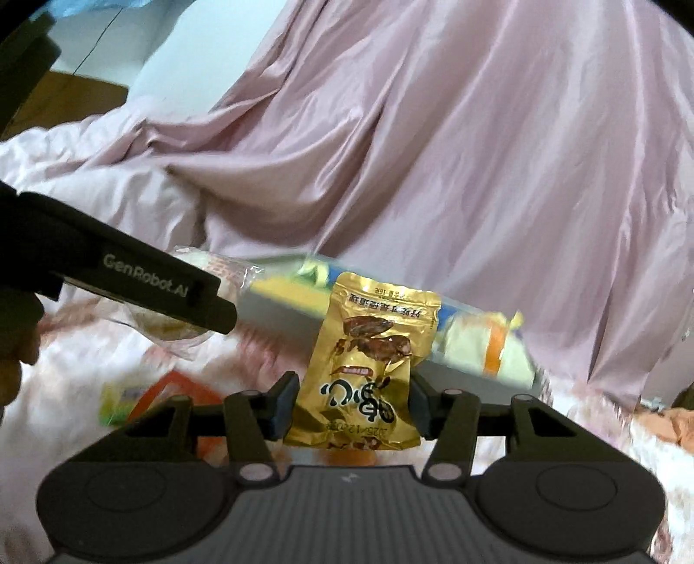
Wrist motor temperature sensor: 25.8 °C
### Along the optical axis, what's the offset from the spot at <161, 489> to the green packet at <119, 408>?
159 mm

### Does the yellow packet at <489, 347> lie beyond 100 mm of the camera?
Yes

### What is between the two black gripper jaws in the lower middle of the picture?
It is a shiny gold pouch with dark lettering.

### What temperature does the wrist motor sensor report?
25.8 °C

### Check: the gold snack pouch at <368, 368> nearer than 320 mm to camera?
Yes

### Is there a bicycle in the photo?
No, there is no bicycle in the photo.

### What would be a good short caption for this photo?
A black gripper holds up a shiny packet in front of draped pink fabric.

